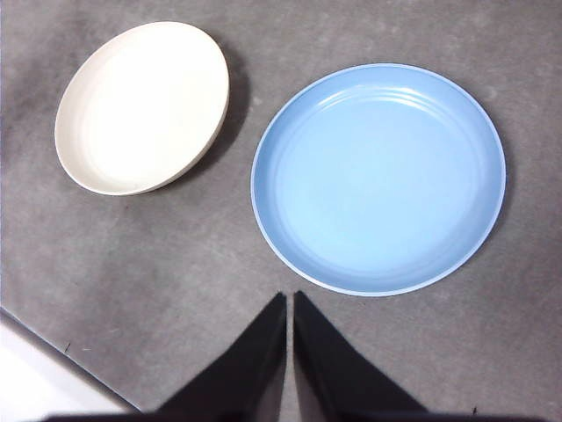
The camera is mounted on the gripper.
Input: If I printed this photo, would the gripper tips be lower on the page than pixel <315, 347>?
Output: No.
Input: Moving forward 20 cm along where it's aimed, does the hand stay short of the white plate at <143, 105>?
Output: yes
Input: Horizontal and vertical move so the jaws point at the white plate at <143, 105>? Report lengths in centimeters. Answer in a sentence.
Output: Shift 15.7 cm to the left and 2.1 cm up.
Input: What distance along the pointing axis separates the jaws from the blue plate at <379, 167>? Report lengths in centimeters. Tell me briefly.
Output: The blue plate at <379, 167>: 22.6 cm.
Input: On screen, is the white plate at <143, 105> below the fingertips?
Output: No.
